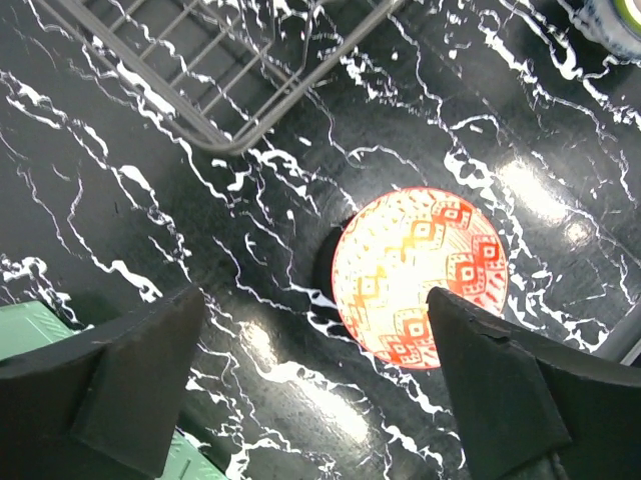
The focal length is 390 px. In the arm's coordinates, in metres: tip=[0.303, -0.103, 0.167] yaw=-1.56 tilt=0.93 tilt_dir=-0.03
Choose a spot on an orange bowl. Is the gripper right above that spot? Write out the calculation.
Orange bowl: pixel (419, 239)
Where the gripper would land: (306, 281)
Gap right in the image ~ 0.085 m
Gap up in the image ~ 0.034 m
Image right, in the arm's axes = (cos(yaw), sin(yaw)) = (cos(-1.56), sin(-1.56)) = (0.011, -1.000)
Image up, in the arm's axes = (-sin(yaw), cos(yaw)) = (1.000, 0.011)
Move = gap right * image right + gap up * image up = 0.085 * (0.011, -1.000) + 0.034 * (1.000, 0.011) = (0.035, -0.085) m
New position = tip + move = (0.303, -0.103) + (0.035, -0.085) = (0.338, -0.188) m
Distance to move = sqrt(0.035**2 + (-0.085)**2) = 0.092 m
Lined up (within 0.02 m)? 0.092 >= 0.02, so no
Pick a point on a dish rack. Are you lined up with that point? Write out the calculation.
Dish rack: pixel (194, 87)
Where the gripper would land: (306, 281)
Gap right in the image ~ -0.090 m
Gap up in the image ~ 0.151 m
Image right, in the arm's axes = (cos(yaw), sin(yaw)) = (cos(-1.56), sin(-1.56)) = (0.011, -1.000)
Image up, in the arm's axes = (-sin(yaw), cos(yaw)) = (1.000, 0.011)
Move = gap right * image right + gap up * image up = -0.090 * (0.011, -1.000) + 0.151 * (1.000, 0.011) = (0.150, 0.092) m
New position = tip + move = (0.303, -0.103) + (0.150, 0.092) = (0.453, -0.011) m
Distance to move = sqrt(0.150**2 + 0.092**2) = 0.176 m
Lined up (within 0.02 m)? 0.176 >= 0.02, so no
